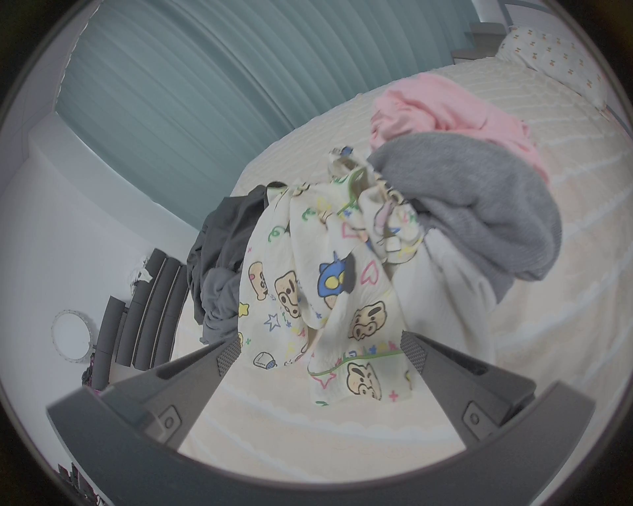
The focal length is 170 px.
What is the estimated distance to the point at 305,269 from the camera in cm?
15.7

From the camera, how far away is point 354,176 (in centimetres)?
14.6

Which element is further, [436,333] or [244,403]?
[244,403]

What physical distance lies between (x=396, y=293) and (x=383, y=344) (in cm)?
5.0

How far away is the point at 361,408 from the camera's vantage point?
129 mm

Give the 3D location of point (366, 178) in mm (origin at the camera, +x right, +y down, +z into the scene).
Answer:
(46, -69, 147)

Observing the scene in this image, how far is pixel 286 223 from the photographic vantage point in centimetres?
17.8

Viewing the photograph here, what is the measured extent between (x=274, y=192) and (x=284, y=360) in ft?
0.80

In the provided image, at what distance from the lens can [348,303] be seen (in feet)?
0.45

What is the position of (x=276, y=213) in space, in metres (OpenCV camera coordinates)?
(-0.046, -0.045, 0.188)

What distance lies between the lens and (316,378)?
0.14 meters

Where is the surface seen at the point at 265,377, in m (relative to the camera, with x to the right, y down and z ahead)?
(-0.072, 0.173, 0.201)

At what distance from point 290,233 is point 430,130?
0.17 meters

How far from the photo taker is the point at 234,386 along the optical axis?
0.710 ft

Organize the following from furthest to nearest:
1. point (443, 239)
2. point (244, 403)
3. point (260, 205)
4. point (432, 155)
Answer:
point (260, 205) → point (244, 403) → point (443, 239) → point (432, 155)

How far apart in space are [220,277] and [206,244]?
11.4cm

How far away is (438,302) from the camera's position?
0.404ft

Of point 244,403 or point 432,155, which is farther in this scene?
point 244,403

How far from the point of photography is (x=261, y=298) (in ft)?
0.72

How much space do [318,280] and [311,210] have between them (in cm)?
6.7

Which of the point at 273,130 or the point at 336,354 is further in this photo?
the point at 273,130

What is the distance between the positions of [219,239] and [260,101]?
1.14 m

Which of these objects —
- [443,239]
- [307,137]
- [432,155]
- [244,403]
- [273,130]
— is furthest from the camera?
[273,130]
